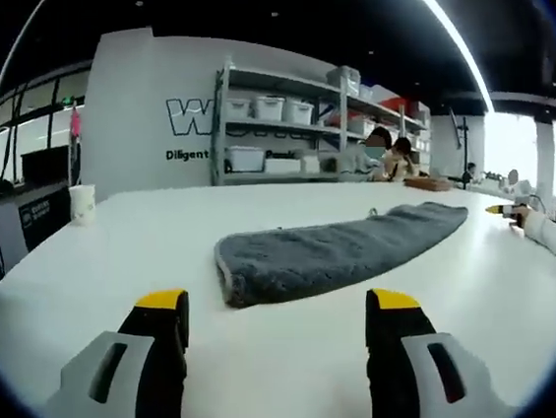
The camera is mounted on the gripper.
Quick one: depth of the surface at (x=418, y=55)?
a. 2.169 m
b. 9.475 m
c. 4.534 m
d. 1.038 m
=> a
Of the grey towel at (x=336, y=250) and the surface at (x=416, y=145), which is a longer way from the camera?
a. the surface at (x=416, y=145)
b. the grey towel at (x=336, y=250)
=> a
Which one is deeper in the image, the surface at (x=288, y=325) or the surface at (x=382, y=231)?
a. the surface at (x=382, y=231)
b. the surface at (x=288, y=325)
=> a
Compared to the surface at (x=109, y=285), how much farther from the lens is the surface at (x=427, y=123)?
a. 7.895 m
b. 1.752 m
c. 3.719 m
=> c
